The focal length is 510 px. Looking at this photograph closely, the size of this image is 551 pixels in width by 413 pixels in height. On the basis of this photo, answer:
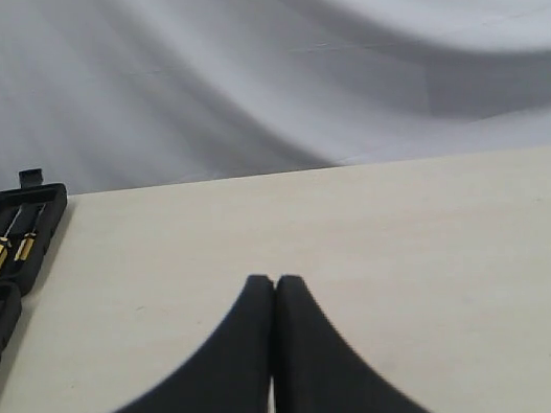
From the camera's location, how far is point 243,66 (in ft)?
2.752

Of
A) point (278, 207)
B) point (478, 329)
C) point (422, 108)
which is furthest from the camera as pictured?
point (422, 108)

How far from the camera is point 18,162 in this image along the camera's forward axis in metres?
0.964

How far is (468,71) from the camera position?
803 millimetres

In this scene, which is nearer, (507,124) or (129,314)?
(129,314)

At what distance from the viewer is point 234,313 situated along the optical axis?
0.096 metres

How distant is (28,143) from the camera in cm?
94.3

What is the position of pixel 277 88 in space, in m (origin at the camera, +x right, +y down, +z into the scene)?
(0.003, -0.196, 0.848)

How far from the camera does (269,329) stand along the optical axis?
3.62 inches

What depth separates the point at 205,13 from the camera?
80.4 centimetres

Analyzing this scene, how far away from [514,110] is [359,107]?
9.54 inches

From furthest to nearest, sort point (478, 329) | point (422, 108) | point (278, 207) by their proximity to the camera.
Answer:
point (422, 108)
point (278, 207)
point (478, 329)

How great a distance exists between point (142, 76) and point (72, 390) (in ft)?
1.963

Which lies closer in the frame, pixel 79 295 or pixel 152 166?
pixel 79 295

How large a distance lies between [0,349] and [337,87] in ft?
2.001

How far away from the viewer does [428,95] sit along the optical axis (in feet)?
2.704

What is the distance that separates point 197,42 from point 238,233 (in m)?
0.404

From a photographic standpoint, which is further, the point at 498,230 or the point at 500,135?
the point at 500,135

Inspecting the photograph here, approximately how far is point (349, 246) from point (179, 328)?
0.190 metres

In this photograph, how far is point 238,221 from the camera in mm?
596

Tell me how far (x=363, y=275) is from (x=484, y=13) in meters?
0.503

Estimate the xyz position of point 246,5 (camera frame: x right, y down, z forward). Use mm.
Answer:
(-46, -313, 792)

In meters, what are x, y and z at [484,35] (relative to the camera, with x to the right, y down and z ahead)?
(0.313, -0.258, 0.778)
